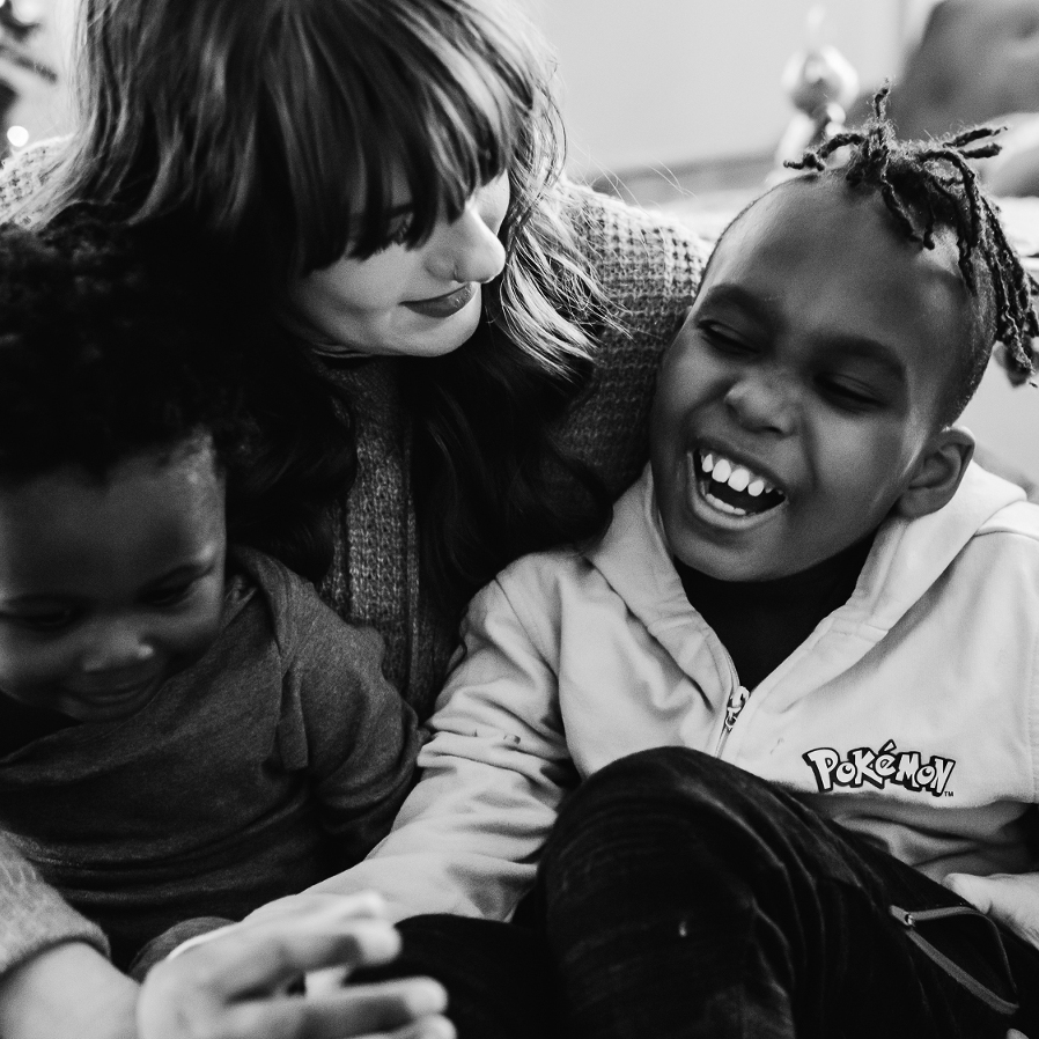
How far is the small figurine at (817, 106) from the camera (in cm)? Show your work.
Edge pixels: (820, 6), (768, 186)
Actual size ~ 22.3 cm
Apparent size = sqrt((820 - 768)**2 + (186 - 6)**2) = 187 px
Focal length ~ 1470 px
Distance from the camera = focal length * actual size / apparent size = 1470 * 22.3 / 187 = 175.3 cm
